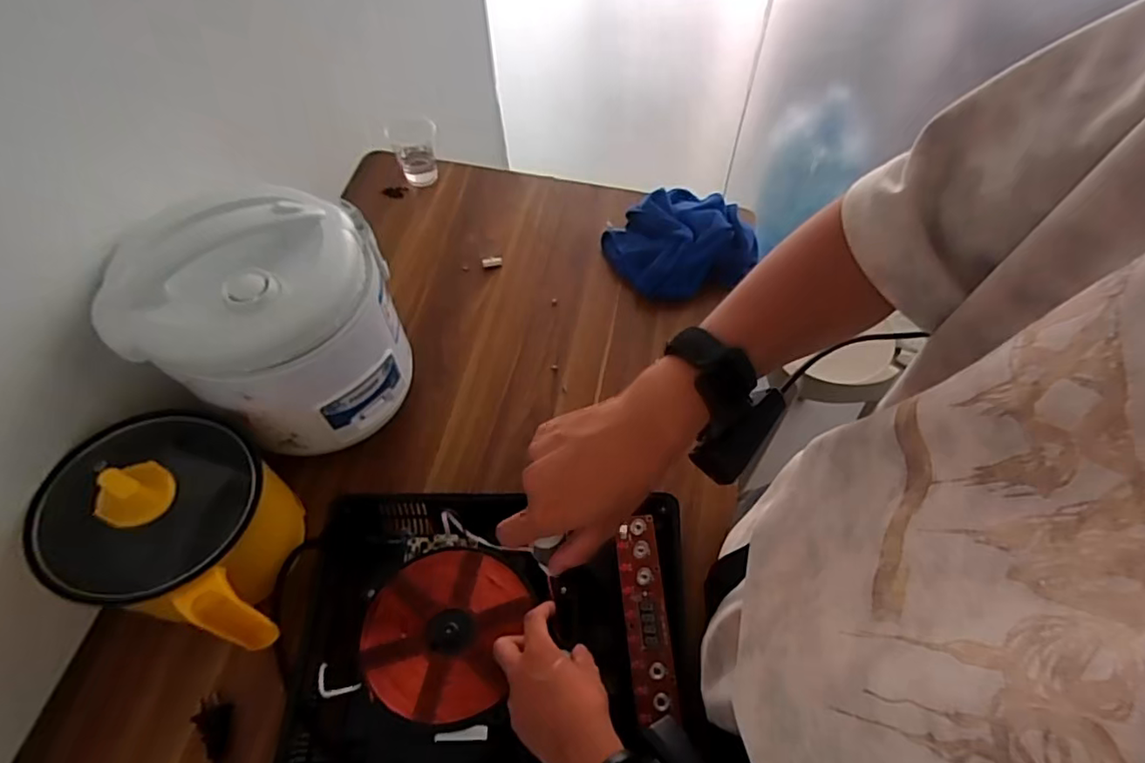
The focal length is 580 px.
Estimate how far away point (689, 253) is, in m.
0.768
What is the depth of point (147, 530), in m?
0.450
